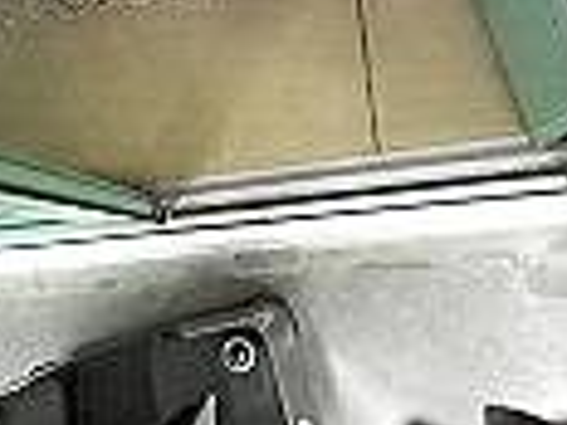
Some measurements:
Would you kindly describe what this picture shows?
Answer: A blurry, tilted view shows a pale sill between a tan surface with a dark seam and a light grey surface, with green panels on either side and a dark object at the bottom left.
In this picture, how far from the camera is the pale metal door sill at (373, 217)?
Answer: Roughly 98.1 cm.
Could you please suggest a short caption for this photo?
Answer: Looking down at a doorway threshold
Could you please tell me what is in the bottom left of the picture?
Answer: A black object with a ringed round detail
